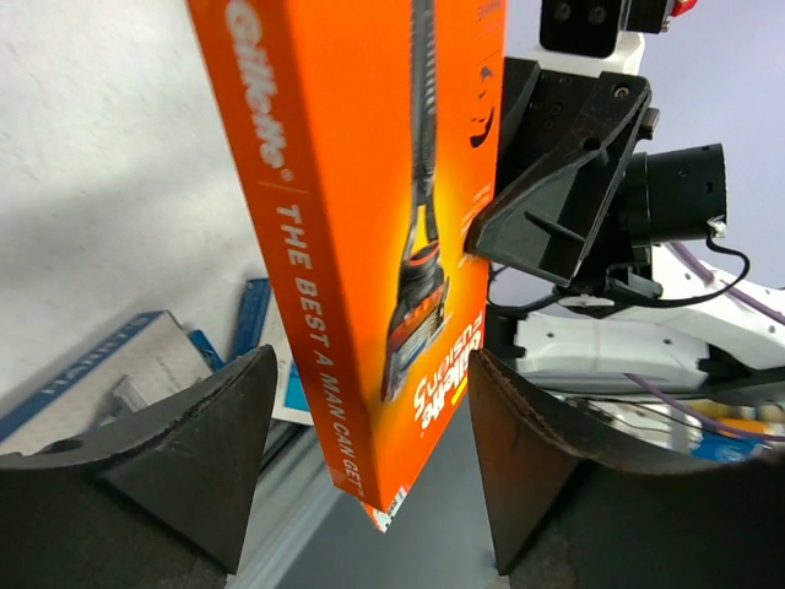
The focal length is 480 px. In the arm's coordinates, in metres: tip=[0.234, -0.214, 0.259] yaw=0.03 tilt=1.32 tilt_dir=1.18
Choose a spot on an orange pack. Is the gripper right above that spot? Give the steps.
Orange pack: at (358, 104)
Where the gripper would land: (373, 355)
Offset right in the picture ≈ -0.053 m
Offset up in the picture ≈ 0.046 m
Picture right, in the arm's axes = (cos(yaw), sin(yaw)) = (cos(0.03), sin(0.03)) = (1.000, 0.030)
Picture up, in the arm's axes = (-sin(yaw), cos(yaw)) = (-0.030, 1.000)
Move = offset right · picture right + offset up · picture up = -0.053 · (1.000, 0.030) + 0.046 · (-0.030, 1.000) = (-0.054, 0.044) m
Goal = tip + move = (0.234, -0.214) + (-0.054, 0.044) = (0.180, -0.170) m
Distance to move = √((-0.054)² + 0.044²) = 0.070 m
Lined up (within 0.02 m)? 0.070 ≥ 0.02, so no
